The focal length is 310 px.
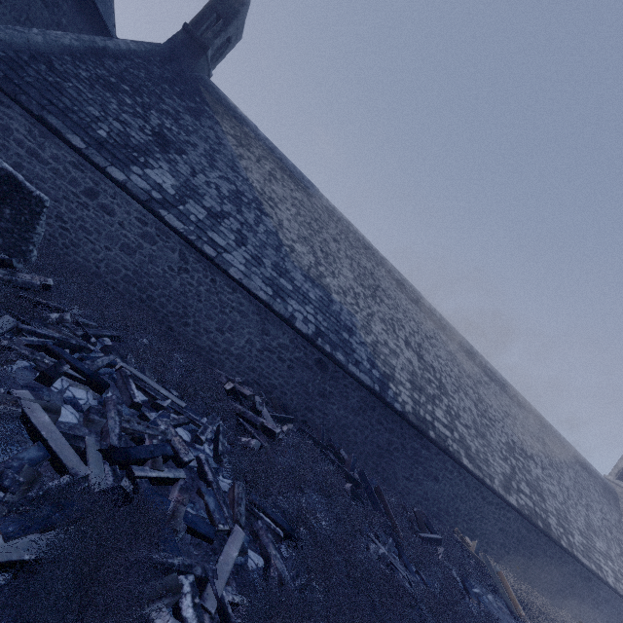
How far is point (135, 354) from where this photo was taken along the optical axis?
6.42 metres

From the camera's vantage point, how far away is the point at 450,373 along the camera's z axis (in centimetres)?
1623

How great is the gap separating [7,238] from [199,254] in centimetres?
416

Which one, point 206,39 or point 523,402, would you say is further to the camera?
point 523,402

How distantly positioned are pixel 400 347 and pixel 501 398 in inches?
410

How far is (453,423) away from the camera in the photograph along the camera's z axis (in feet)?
44.5

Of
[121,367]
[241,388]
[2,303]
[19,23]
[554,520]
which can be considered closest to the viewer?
[2,303]

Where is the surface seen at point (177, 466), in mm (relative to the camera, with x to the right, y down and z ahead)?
(-2063, 2393, 4801)

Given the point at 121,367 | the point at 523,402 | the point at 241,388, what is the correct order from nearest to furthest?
the point at 121,367
the point at 241,388
the point at 523,402

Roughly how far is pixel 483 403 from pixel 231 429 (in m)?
15.6

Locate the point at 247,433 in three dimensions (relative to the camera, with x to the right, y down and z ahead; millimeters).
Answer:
(-1338, 2563, 6535)

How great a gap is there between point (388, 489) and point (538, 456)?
42.1ft

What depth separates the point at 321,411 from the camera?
10914 mm

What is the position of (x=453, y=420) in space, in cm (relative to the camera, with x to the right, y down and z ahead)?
(626, 480, 1377)

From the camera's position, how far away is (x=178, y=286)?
364 inches

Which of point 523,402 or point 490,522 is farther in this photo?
point 523,402

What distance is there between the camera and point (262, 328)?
10.0 metres

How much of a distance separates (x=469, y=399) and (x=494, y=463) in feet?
10.1

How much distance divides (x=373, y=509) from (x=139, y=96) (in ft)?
49.7

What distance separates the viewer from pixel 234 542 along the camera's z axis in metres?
4.01

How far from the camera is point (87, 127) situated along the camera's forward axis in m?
8.55

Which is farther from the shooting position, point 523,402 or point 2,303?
point 523,402

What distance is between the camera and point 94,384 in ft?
15.8
